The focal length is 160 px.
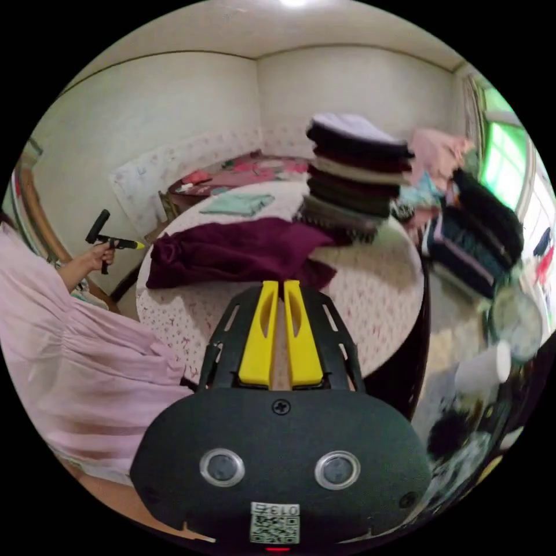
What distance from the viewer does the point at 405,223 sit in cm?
77.6

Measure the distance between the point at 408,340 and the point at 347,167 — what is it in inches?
21.85

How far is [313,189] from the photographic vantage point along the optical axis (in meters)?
0.53

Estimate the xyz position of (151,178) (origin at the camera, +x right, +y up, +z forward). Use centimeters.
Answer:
(-153.6, 124.7, 135.2)

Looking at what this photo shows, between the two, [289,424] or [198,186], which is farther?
[198,186]

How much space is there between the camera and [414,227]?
2.479 feet

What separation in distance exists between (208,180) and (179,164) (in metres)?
0.53

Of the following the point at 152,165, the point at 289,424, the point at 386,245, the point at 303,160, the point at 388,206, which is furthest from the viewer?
the point at 303,160

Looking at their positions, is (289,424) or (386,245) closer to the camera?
(289,424)

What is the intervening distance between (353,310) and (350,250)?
254 millimetres

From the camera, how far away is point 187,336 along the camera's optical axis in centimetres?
38.9

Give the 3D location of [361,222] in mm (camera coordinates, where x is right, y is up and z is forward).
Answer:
(316, 227, 549)

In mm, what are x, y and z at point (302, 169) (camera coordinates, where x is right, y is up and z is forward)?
(278, 1343, 1665)

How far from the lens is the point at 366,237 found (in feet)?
1.89

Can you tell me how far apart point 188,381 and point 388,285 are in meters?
0.64

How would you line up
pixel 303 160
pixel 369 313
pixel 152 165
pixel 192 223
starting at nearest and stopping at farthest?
pixel 369 313 < pixel 192 223 < pixel 152 165 < pixel 303 160

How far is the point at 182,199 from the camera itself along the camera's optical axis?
1.53 metres

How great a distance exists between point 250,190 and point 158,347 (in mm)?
1043

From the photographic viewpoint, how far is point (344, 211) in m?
0.56

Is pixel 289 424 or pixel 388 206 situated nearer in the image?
pixel 289 424

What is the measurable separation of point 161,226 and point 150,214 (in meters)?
0.24

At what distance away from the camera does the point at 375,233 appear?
55.8cm

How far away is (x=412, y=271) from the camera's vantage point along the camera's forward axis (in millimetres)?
476
